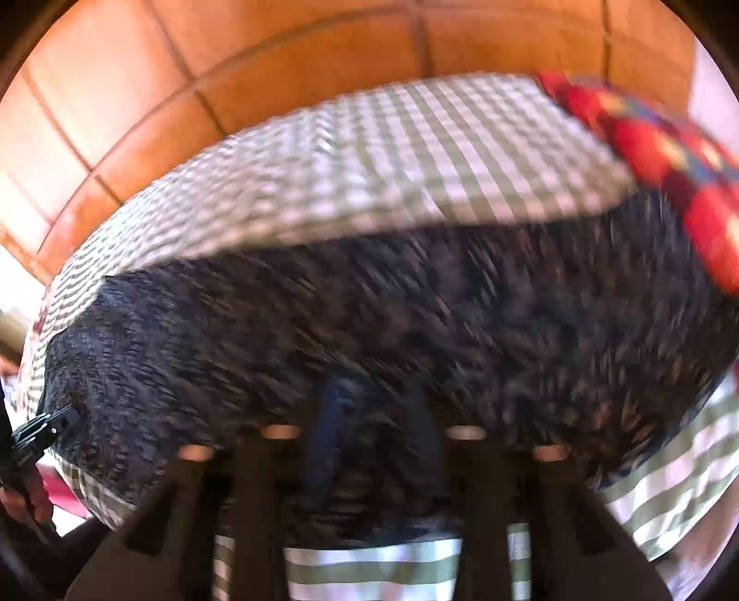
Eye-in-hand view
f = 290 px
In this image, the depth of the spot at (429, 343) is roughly 5.9 inches.
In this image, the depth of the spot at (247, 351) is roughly 6.9 inches.
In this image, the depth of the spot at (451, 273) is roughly 6.8 inches.
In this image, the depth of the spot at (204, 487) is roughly 2.2 inches.
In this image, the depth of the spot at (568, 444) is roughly 4.2 inches.
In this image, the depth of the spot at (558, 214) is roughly 7.0 inches.
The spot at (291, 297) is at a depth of 7.4 inches.
